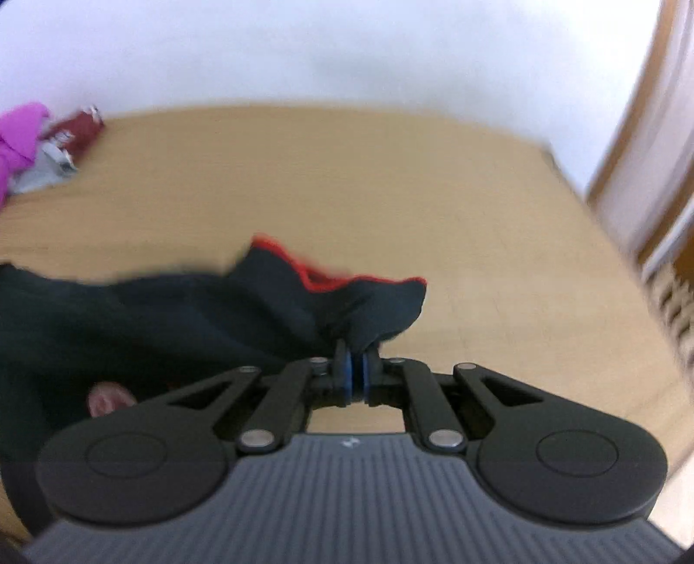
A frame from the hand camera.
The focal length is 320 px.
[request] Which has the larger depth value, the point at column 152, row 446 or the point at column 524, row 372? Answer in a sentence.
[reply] The point at column 524, row 372 is deeper.
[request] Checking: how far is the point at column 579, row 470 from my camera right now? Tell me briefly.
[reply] Maybe 46 mm.
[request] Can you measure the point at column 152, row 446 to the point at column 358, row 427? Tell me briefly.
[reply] Around 220 mm.
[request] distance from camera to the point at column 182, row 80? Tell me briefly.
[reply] About 579 mm from the camera.
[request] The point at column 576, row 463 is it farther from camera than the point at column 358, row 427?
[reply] no
